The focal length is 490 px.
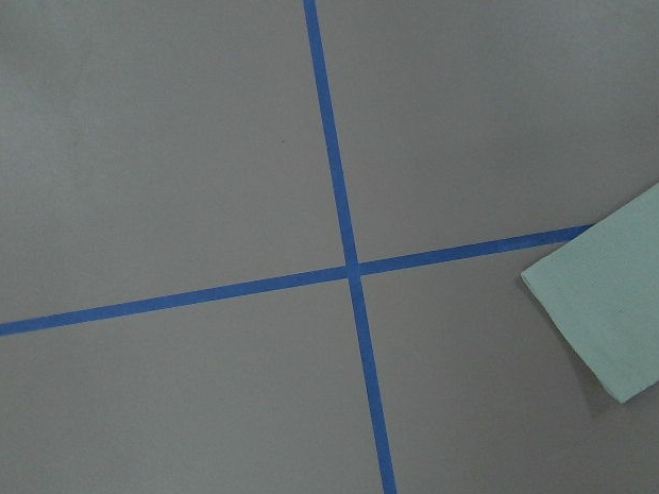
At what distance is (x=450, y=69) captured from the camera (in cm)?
39.7

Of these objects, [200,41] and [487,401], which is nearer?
[487,401]

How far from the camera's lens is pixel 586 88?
38.9 centimetres

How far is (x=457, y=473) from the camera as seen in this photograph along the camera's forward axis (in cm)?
37.5

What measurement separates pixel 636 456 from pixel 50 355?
1.515 ft

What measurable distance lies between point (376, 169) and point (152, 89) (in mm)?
198

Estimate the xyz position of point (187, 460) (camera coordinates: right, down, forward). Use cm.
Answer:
(-11.1, 16.8, 38.8)

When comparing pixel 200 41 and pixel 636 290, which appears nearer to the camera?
pixel 636 290

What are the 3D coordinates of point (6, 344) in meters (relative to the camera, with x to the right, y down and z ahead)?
(-0.264, 0.080, 0.402)

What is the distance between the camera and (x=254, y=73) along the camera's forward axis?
40.6 centimetres

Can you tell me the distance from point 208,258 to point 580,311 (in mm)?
291

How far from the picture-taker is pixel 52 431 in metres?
0.395

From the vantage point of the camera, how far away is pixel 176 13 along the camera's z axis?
41.4cm

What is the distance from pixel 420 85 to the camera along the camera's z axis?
0.397 m

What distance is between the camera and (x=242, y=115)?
0.404 m

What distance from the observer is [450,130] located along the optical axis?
393mm

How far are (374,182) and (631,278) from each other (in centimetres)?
20.8

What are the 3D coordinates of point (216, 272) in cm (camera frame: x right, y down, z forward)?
(-9.1, 2.0, 39.6)

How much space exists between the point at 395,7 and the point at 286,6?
90 millimetres

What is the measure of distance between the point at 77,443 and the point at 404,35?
421mm

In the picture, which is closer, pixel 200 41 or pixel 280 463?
pixel 280 463
